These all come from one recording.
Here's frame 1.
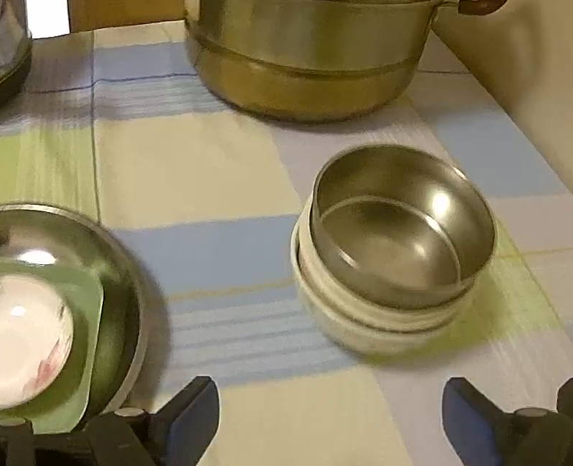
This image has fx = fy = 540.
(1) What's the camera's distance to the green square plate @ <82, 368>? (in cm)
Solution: 33.1 centimeters
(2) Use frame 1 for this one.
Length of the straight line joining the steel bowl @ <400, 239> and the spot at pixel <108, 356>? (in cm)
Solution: 20.9 centimeters
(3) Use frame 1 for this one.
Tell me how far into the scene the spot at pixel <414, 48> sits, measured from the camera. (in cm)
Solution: 49.5 centimeters
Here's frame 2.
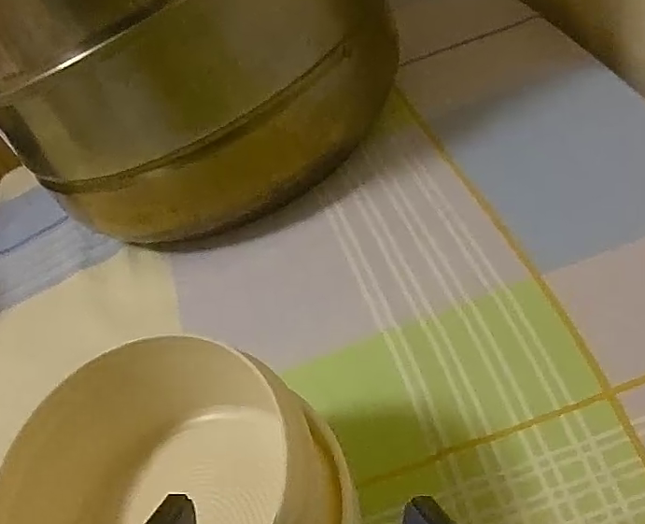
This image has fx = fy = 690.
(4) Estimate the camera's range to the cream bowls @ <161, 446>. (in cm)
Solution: 19.7 centimeters
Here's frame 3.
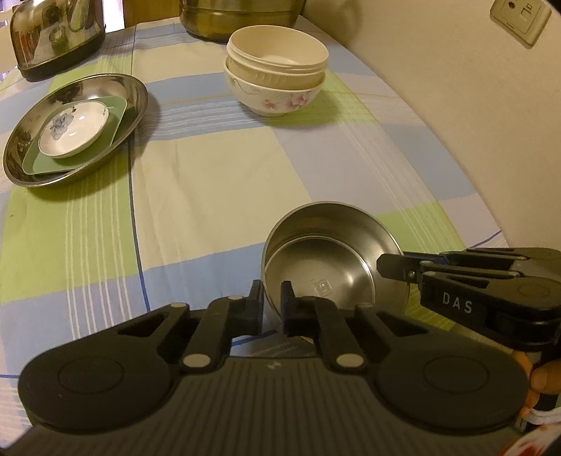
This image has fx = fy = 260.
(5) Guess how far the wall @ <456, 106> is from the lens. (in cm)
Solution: 32.3 centimeters
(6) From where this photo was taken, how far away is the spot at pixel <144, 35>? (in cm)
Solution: 41.9 centimeters
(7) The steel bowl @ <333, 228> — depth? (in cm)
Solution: 21.1 centimeters
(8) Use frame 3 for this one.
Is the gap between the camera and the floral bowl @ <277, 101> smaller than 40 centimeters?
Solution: yes
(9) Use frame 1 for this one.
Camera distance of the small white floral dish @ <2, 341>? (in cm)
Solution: 33.5 centimeters
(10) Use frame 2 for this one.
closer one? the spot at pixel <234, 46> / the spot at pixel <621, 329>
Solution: the spot at pixel <621, 329>
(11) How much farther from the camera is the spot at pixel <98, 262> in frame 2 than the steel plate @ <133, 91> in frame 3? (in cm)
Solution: 17.6 centimeters
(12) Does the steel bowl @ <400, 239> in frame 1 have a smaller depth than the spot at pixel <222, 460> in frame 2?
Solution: no
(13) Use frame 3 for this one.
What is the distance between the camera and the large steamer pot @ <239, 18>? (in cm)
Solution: 35.9 centimeters
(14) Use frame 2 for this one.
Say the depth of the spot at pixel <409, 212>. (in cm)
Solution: 36.9 centimeters
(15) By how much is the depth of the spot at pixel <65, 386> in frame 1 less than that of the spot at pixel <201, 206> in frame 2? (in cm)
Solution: 5.9 centimeters
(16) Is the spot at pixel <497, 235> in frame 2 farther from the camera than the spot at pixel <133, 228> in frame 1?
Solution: no
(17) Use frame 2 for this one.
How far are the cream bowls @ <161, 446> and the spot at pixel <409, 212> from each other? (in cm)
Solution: 21.2 centimeters
